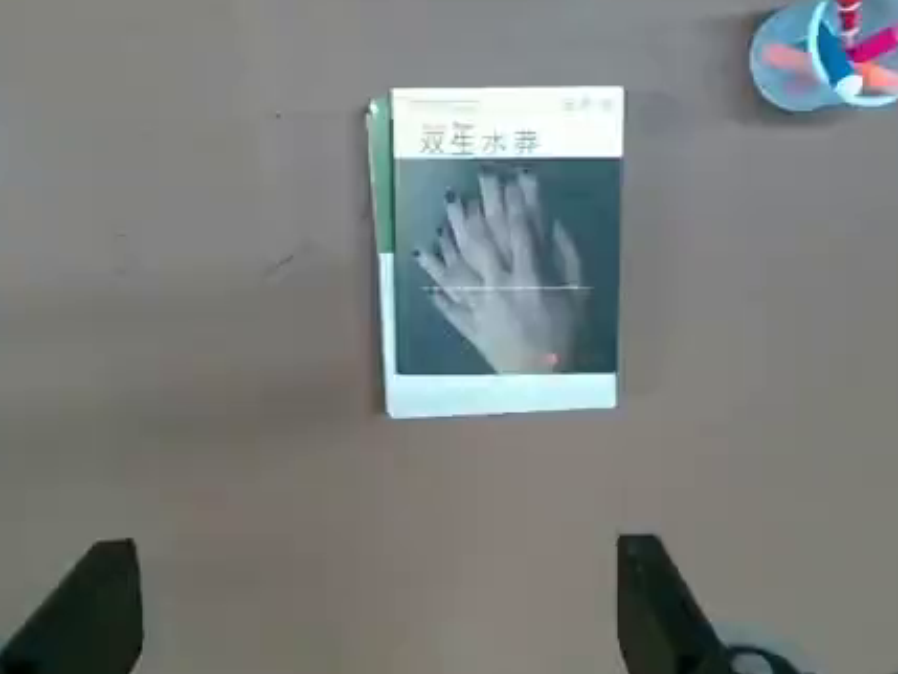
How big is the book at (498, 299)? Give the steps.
Real span: about 24.4 cm
Edges: (494, 89), (501, 413)
Apparent span = sqrt((501 - 494)^2 + (413 - 89)^2) = 324 px
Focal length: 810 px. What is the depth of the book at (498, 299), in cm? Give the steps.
Distance from the camera = focal length * real span / apparent span = 810 * 24.4 / 324 = 61.0 cm
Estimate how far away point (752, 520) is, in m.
0.677
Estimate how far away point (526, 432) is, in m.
0.665
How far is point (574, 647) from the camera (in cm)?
68.3
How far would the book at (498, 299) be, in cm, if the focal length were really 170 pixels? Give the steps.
Distance from the camera = focal length * real span / apparent span = 170 * 24.4 / 324 = 12.8 cm
